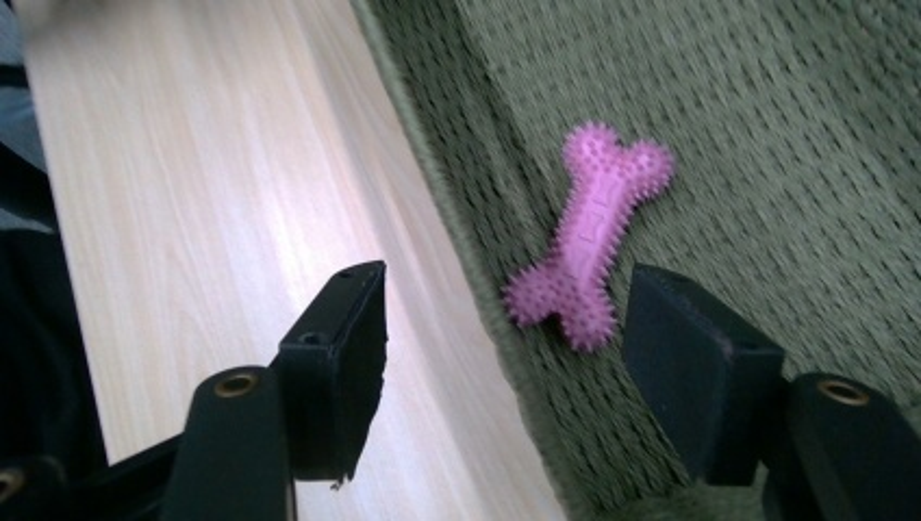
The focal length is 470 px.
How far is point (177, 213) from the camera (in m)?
0.31
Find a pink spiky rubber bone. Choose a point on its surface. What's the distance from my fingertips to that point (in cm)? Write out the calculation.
Where the fingertips would meet: pixel (497, 287), depth ≈ 11.2 cm
Pink spiky rubber bone: pixel (622, 176), depth ≈ 24.3 cm
Forward = object depth − fingertip depth = 24.3 − 11.2 = 13.1 cm
Right of the fingertips ≈ 7.5 cm
Down from the fingertips ≈ -5.0 cm
Total distance = √(forward² + right² + down²) = √(13.1² + 7.5² + (-5.0)²) = 15.9 cm
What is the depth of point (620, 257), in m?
0.26
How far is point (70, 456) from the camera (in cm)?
34.5
